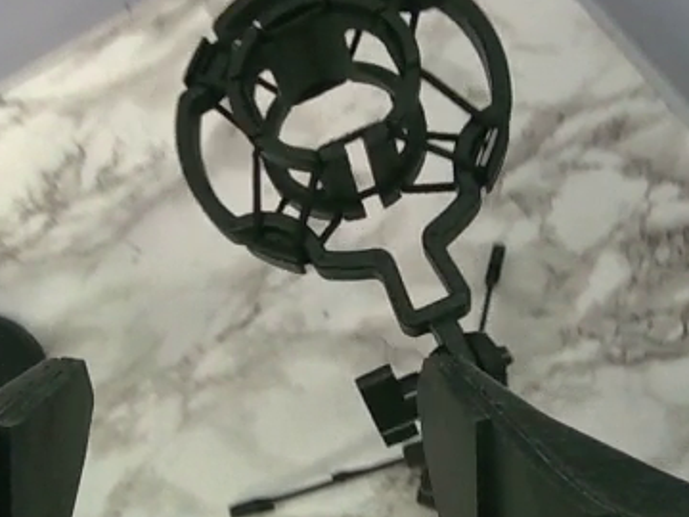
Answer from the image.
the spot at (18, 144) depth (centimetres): 48.1
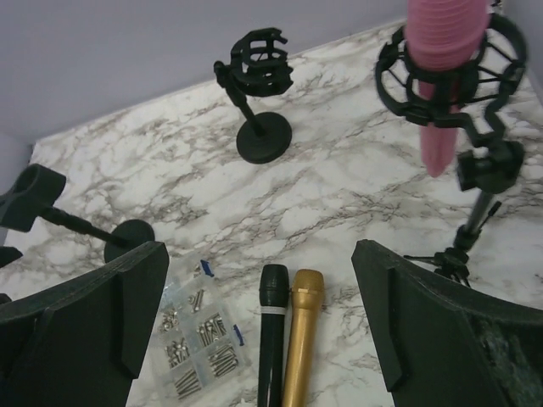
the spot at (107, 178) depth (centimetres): 74.7
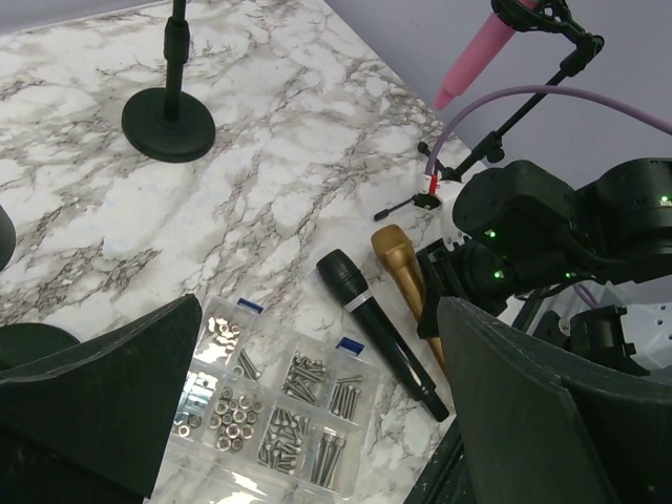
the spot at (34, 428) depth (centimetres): 6.8
